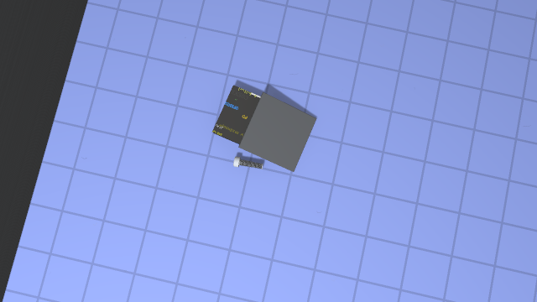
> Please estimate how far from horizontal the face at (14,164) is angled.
about 90°
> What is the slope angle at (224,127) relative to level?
about 0°
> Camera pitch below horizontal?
about 85°
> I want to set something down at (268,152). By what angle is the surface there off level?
about 14°
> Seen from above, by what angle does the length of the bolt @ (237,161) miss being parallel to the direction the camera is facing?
about 79°
